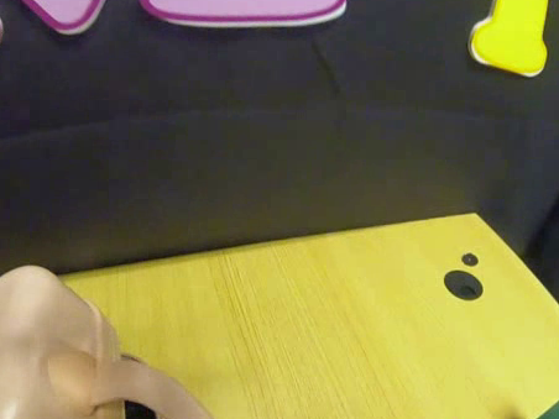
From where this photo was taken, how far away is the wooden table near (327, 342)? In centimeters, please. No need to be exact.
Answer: 41 centimeters.
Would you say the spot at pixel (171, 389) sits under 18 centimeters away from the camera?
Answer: Yes.
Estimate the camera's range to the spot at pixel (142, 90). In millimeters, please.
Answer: 291 millimeters.
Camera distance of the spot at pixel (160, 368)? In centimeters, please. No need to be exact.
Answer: 37 centimeters.
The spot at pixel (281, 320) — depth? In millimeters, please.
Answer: 431 millimeters.
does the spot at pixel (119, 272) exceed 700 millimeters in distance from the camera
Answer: No.
